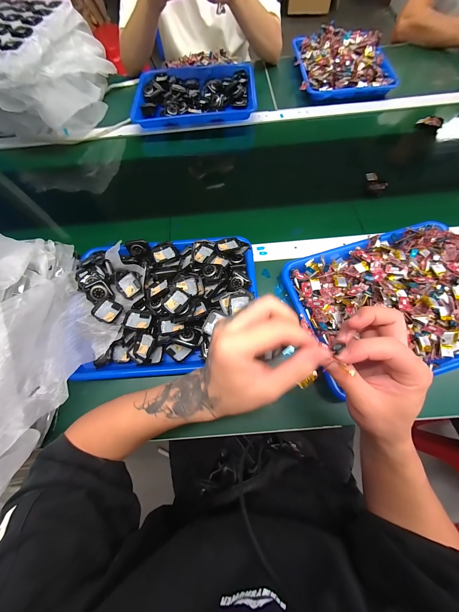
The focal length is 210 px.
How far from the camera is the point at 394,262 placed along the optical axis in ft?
1.166

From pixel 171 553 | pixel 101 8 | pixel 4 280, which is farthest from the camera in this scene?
pixel 101 8

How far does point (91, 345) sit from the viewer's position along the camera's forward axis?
0.335 meters

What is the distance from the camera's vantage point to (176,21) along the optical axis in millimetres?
629

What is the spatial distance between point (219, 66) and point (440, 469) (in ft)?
5.627

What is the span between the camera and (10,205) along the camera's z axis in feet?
2.401

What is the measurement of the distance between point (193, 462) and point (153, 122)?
2.724 ft

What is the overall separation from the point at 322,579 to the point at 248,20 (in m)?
1.057

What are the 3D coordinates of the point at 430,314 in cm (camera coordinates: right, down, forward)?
(30.4, 1.3, 32.1)

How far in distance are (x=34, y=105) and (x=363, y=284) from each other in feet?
2.688

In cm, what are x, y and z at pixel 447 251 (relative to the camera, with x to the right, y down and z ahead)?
(38.4, -9.6, 37.4)

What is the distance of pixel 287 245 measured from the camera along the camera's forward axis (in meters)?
0.439

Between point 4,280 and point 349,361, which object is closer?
point 349,361

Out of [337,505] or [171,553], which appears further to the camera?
[337,505]

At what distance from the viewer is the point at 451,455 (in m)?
0.609

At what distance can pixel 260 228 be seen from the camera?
0.646 metres

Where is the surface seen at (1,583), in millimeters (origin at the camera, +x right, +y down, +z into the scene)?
(-184, 224, 171)

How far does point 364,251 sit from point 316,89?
1.693ft

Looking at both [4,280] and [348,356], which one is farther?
[4,280]

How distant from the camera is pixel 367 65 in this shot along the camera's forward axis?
57.3cm

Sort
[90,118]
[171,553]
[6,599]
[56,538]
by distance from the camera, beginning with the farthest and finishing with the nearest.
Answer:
1. [90,118]
2. [171,553]
3. [56,538]
4. [6,599]

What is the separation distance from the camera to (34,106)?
1.632 feet

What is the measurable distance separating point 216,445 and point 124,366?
249 mm
